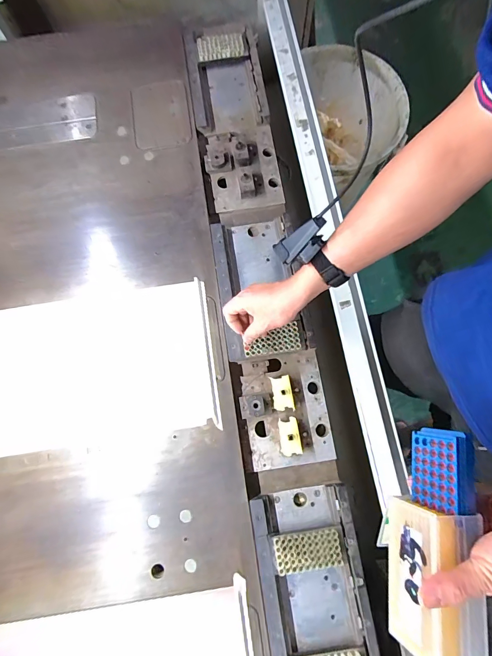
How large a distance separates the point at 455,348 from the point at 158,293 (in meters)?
0.481

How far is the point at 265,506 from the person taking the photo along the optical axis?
549mm

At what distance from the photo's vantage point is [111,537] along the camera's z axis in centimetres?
53.8

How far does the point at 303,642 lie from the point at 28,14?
1.613 meters

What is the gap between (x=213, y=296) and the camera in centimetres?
63.0

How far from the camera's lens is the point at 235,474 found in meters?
0.565

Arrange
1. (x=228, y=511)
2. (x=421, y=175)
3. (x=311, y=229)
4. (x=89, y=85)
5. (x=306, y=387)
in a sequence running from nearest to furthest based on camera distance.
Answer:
(x=421, y=175), (x=311, y=229), (x=228, y=511), (x=306, y=387), (x=89, y=85)

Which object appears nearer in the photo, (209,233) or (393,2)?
(209,233)

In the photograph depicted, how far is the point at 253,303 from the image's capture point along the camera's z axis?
1.650 feet

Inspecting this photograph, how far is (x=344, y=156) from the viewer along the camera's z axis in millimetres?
1104

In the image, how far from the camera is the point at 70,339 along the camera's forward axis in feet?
2.040

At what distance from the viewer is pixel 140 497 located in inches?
21.86

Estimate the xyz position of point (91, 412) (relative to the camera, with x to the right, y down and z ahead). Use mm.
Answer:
(-272, 149, 589)

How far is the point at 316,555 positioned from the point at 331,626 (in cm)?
12.2

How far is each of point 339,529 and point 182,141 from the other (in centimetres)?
79.8

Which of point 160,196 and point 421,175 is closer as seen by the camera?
point 421,175

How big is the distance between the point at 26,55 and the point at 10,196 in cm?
37.2

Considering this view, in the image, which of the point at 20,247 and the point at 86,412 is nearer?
the point at 86,412

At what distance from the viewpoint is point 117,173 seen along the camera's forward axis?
2.281ft

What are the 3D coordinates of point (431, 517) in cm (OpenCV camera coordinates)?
(16.8, 17.2, 30.4)

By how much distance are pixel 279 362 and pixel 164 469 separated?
0.893 feet

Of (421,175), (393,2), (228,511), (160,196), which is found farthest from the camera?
(393,2)

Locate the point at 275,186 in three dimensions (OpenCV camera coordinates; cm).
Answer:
(6.3, -30.0, 70.8)
